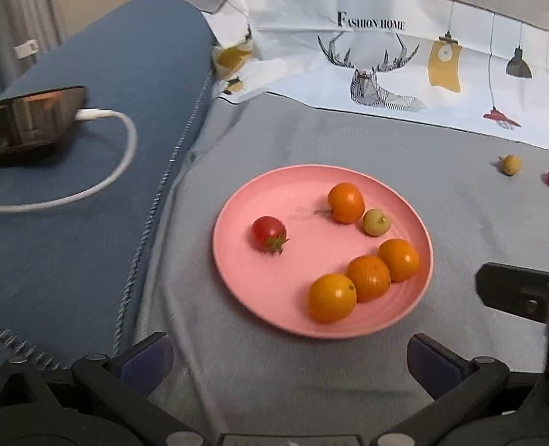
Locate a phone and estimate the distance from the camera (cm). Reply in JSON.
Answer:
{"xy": [2, 124], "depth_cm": 19.8}

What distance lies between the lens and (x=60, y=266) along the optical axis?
0.604 ft

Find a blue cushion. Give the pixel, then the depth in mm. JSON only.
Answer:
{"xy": [35, 215], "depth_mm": 179}

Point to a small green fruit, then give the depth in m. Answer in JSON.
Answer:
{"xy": [375, 221], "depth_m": 0.341}

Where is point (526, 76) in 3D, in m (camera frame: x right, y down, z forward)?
(0.498, -0.307, 0.549)

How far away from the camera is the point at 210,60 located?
0.53 metres

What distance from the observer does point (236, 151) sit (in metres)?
0.42

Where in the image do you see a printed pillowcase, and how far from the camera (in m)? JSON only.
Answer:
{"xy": [447, 66], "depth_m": 0.577}

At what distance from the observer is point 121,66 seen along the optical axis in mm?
313

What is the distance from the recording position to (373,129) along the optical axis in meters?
0.49

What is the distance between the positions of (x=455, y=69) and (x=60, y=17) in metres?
0.96

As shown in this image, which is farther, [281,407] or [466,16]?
[466,16]

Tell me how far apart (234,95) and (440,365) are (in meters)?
0.51

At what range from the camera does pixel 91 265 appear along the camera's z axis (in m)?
0.21

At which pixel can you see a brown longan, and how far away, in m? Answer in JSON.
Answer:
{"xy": [510, 164], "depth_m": 0.422}

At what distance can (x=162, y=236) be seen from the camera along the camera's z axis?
12.50 inches

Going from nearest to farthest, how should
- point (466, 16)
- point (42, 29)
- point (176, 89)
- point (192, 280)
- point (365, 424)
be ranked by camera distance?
point (365, 424) < point (192, 280) < point (176, 89) < point (466, 16) < point (42, 29)

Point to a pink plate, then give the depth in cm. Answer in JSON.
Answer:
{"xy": [253, 293], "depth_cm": 29.4}

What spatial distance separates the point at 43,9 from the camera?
645 millimetres

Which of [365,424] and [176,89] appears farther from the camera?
[176,89]

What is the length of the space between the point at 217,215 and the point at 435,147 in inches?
12.68

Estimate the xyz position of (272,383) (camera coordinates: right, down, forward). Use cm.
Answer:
(-0.2, 12.0, 25.2)

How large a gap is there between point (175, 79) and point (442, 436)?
1.364 feet
